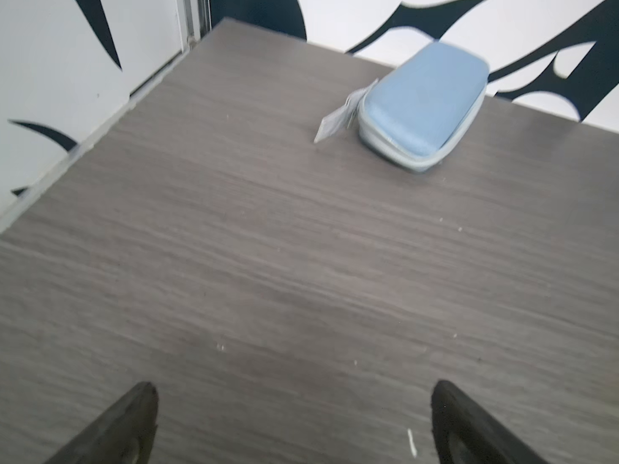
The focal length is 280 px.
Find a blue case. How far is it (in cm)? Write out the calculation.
Position in the image: (420, 108)
Endpoints: (387, 75), (465, 130)
Apparent size = sqrt((465 - 387)^2 + (130 - 75)^2) = 95 px
Real size: about 8.3 cm
Depth = focal length * real size / apparent size = 280 * 8.3 / 95 = 24.5 cm
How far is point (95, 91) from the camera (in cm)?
27.9
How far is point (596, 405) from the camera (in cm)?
15.7
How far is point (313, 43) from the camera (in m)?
0.389
